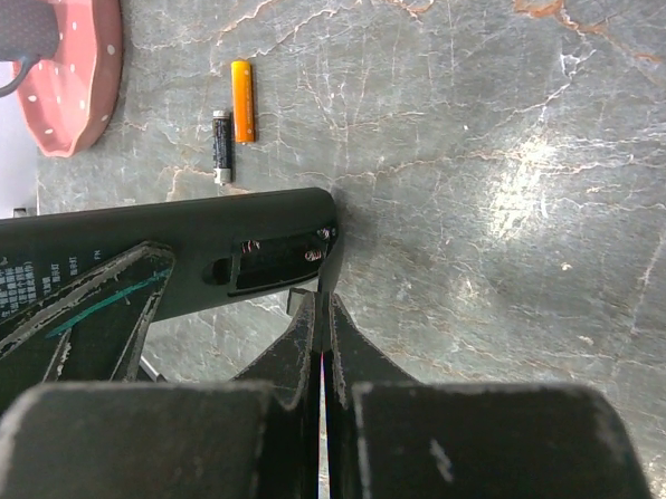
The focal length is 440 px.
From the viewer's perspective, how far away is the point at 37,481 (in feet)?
0.096

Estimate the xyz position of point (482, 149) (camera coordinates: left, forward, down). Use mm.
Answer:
(-56, 165, -38)

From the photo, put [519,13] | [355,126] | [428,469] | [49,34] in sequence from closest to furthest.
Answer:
[428,469]
[519,13]
[355,126]
[49,34]

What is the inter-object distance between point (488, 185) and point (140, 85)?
26.6 centimetres

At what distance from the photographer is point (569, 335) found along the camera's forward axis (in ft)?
0.508

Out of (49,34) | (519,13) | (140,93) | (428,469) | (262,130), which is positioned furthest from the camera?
(49,34)

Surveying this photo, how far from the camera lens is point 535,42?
5.83 inches

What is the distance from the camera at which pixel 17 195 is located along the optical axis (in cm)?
53.6

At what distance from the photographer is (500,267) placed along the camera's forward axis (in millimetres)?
167

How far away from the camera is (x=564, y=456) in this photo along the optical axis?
0.031 meters

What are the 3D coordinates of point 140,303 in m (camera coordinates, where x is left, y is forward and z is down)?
(0.063, 0.141, 0.017)

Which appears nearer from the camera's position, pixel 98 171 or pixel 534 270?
pixel 534 270

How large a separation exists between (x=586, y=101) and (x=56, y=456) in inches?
6.43

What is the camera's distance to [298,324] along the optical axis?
0.372ft

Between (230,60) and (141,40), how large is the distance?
10.5cm

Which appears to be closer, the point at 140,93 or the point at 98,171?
the point at 140,93

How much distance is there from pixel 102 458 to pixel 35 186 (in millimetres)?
631

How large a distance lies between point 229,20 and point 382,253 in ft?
0.526

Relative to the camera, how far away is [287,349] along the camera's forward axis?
9.5 centimetres

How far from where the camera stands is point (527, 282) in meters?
0.161

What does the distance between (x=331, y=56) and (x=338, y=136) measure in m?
0.037

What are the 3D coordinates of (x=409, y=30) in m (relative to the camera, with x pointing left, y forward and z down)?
(-0.031, 0.177, -0.089)

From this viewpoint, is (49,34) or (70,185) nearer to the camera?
(49,34)
